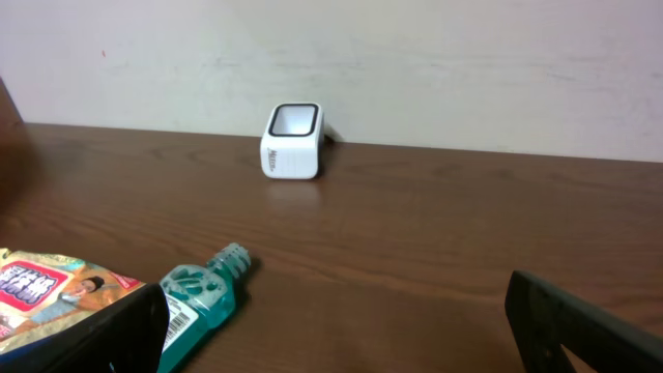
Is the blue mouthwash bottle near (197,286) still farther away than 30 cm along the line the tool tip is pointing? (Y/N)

N

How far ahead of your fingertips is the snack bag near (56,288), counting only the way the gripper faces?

About 15.6 cm, forward only.

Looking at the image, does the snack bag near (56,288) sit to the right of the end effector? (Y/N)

N

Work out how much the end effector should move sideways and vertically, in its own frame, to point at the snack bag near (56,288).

To center the snack bag near (56,288) on the tool axis, the gripper moves 24.2 cm to the left and 13.5 cm down.

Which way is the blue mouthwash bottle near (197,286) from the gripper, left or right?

Left, that's it.

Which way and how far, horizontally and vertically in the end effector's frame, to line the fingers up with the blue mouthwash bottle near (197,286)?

You'd move 11.2 cm to the left and 12.4 cm down.

